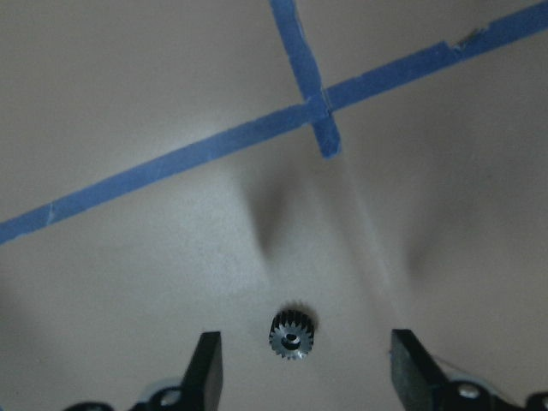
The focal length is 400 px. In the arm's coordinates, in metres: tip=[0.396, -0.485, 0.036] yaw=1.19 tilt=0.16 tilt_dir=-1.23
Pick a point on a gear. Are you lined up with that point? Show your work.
Gear: pixel (292, 330)
Going straight down, the gripper lands at: (308, 306)
Error right in the image ≈ -0.007 m
Error up in the image ≈ -0.008 m
Image right, in the arm's axes = (cos(yaw), sin(yaw)) = (cos(1.19), sin(1.19)) = (0.372, 0.928)
Image up, in the arm's axes = (-sin(yaw), cos(yaw)) = (-0.928, 0.372)
Move = error right × image right + error up × image up = -0.007 × (0.372, 0.928) + (-0.008) × (-0.928, 0.372) = (0.005, -0.009) m
Target = tip + move = (0.396, -0.485) + (0.005, -0.009) = (0.401, -0.494) m
Distance to move = √(0.005² + (-0.009)²) = 0.010 m
Lined up (within 0.02 m)? 0.010 < 0.02, so yes
